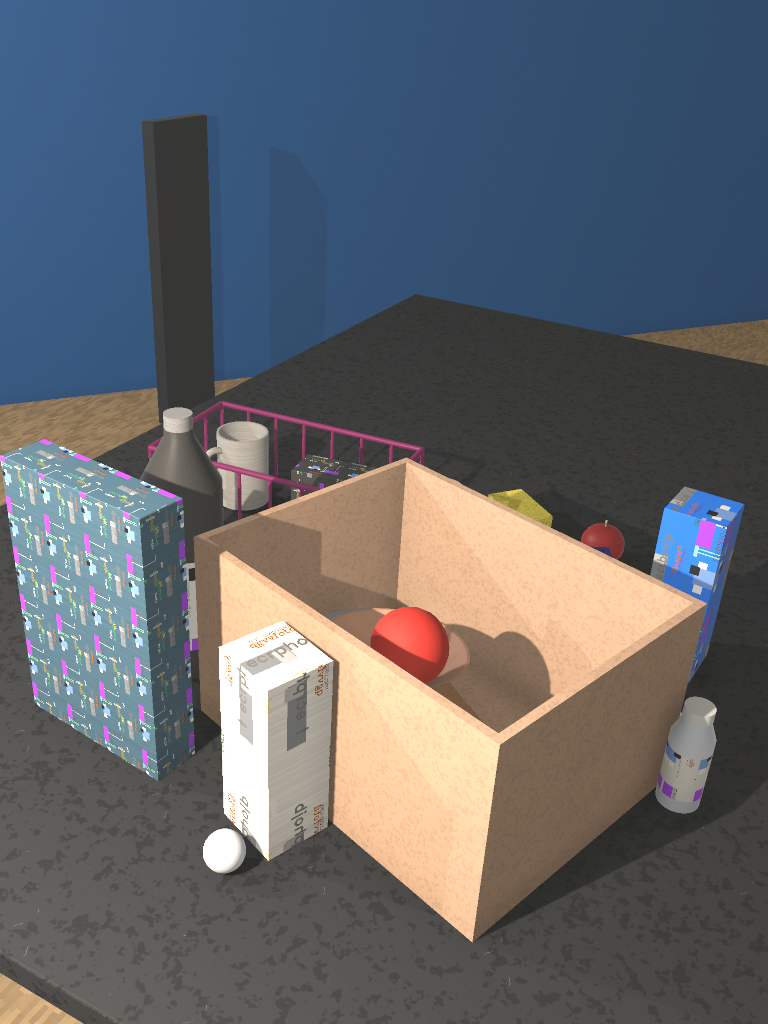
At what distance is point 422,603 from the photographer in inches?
48.79

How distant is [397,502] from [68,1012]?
0.627m

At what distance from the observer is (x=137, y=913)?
2.862 ft

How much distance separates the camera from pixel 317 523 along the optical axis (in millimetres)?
1114

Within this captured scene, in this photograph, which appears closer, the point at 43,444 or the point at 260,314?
the point at 43,444

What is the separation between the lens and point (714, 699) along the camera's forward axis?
1175mm

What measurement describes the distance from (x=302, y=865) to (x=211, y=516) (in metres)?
0.369

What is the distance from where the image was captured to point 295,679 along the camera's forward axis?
2.797 feet

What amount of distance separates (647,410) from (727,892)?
3.864 feet

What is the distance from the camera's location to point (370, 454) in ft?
5.616

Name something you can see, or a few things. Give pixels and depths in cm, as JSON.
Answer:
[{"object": "box", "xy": [275, 737], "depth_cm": 86.6}, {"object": "bottle", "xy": [687, 757], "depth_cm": 97.9}]

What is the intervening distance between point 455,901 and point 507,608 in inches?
14.12

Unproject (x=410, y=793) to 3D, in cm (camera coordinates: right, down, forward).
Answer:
(2.3, 24.1, 86.5)

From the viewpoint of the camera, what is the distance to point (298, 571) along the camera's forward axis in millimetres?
1122

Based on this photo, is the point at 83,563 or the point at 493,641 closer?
the point at 83,563

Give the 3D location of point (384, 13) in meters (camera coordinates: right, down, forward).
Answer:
(0.002, -1.708, 3.462)

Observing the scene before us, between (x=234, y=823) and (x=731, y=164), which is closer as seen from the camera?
(x=234, y=823)

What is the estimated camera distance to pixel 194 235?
3.280m
